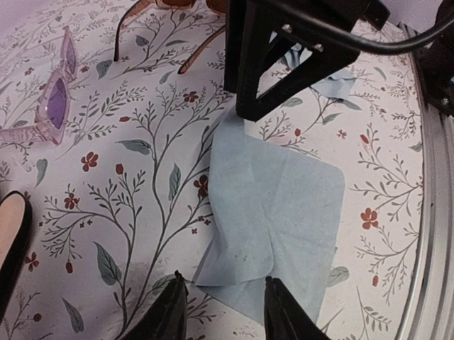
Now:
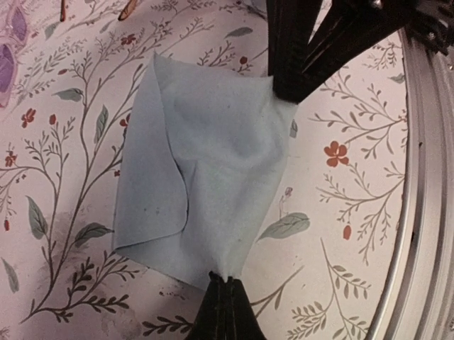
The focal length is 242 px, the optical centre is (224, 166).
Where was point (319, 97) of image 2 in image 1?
[357, 169]
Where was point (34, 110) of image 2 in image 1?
[96, 155]
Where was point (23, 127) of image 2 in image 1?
[85, 170]
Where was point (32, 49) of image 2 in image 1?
[84, 85]
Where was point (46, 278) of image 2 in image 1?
[118, 321]
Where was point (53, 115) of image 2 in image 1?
[120, 165]
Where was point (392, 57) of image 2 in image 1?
[412, 125]
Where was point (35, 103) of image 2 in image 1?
[97, 147]
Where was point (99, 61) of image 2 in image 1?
[164, 115]
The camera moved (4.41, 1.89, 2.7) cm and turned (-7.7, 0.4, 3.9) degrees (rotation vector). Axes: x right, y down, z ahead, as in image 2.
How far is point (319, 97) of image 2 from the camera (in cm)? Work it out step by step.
In image 1: (357, 169)
Lens distortion: too large to triangulate
Estimated depth ≈ 15.8 cm
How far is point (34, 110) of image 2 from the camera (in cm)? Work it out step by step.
In image 1: (96, 155)
Lens distortion: too large to triangulate
Estimated depth ≈ 14.7 cm
